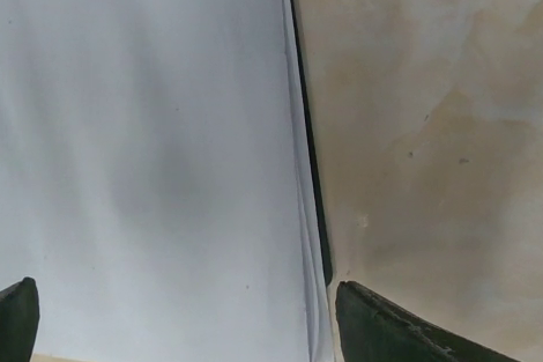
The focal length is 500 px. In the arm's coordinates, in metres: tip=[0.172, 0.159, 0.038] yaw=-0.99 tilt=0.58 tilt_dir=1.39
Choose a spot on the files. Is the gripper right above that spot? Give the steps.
Files: at (90, 137)
Spot straight below the gripper: (222, 246)
Gap right in the image ~ -0.049 m
Gap up in the image ~ 0.032 m
Image right, in the arm's axes = (cos(yaw), sin(yaw)) = (cos(-0.99), sin(-0.99)) = (0.549, -0.836)
Image up, in the arm's axes = (-sin(yaw), cos(yaw)) = (0.836, 0.549)
Move = gap right * image right + gap up * image up = -0.049 * (0.549, -0.836) + 0.032 * (0.836, 0.549) = (0.000, 0.059) m
Goal = tip + move = (0.172, 0.159) + (0.000, 0.059) = (0.172, 0.218) m
Length of the move = sqrt(0.000**2 + 0.059**2) = 0.059 m
Lined up (within 0.02 m)? 0.059 >= 0.02, so no
